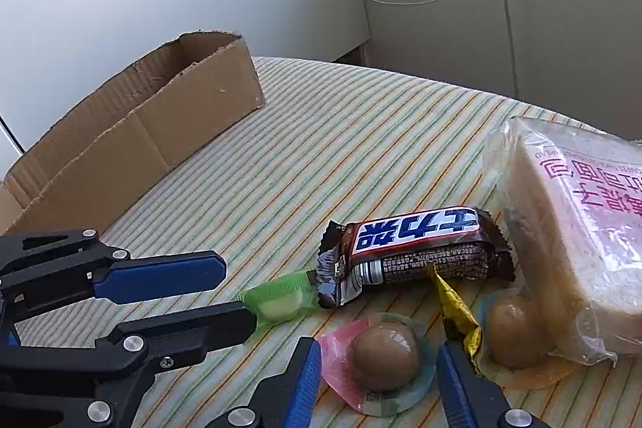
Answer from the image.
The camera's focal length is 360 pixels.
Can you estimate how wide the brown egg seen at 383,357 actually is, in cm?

About 2.7 cm.

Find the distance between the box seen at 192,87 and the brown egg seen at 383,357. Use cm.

About 22.2 cm.

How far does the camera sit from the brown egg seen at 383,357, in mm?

About 123 mm.

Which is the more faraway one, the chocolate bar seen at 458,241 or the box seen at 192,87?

The box.

